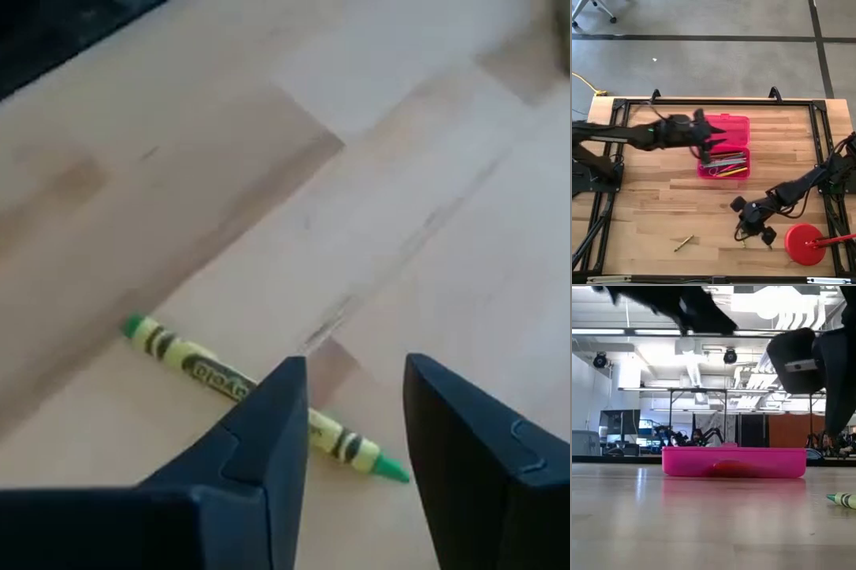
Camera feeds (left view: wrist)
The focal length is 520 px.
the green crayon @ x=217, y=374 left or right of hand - Left.
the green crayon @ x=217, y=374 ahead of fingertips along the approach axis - 1.4 in.
